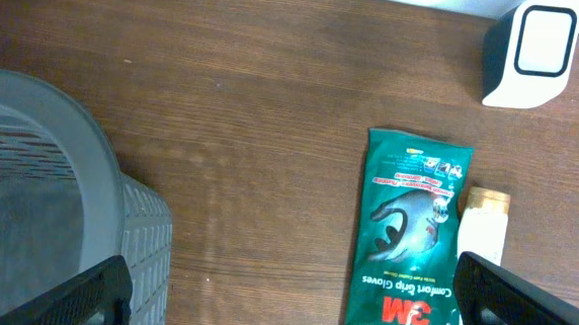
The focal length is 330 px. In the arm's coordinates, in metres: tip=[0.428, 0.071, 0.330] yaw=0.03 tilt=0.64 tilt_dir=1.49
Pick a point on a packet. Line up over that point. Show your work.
Packet: at (402, 306)
Spot straight below the gripper: (271, 229)
Error right in the picture ≈ 0.163 m
Error up in the picture ≈ -0.092 m
Picture right, in the arm's axes = (cos(yaw), sin(yaw)) = (cos(0.03), sin(0.03)) = (1.000, 0.030)
Picture up, in the arm's axes = (-sin(yaw), cos(yaw)) = (-0.030, 1.000)
Move = error right * picture right + error up * picture up = 0.163 * (1.000, 0.030) + (-0.092) * (-0.030, 1.000) = (0.166, -0.087) m
Goal = tip + move = (0.428, 0.071) + (0.166, -0.087) = (0.594, -0.016) m
Length of the move = sqrt(0.166^2 + (-0.087)^2) = 0.187 m
Lined up already (within 0.02 m)? 0.187 >= 0.02, so no
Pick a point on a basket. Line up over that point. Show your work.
Basket: at (63, 213)
Spot straight below the gripper: (271, 229)
Error right in the picture ≈ -0.254 m
Error up in the picture ≈ 0.017 m
Picture right, in the arm's axes = (cos(yaw), sin(yaw)) = (cos(0.03), sin(0.03)) = (1.000, 0.030)
Picture up, in the arm's axes = (-sin(yaw), cos(yaw)) = (-0.030, 1.000)
Move = error right * picture right + error up * picture up = -0.254 * (1.000, 0.030) + 0.017 * (-0.030, 1.000) = (-0.255, 0.009) m
Goal = tip + move = (0.428, 0.071) + (-0.255, 0.009) = (0.173, 0.080) m
Length of the move = sqrt((-0.255)^2 + 0.009^2) = 0.255 m
Lined up already (within 0.02 m)? 0.255 >= 0.02, so no
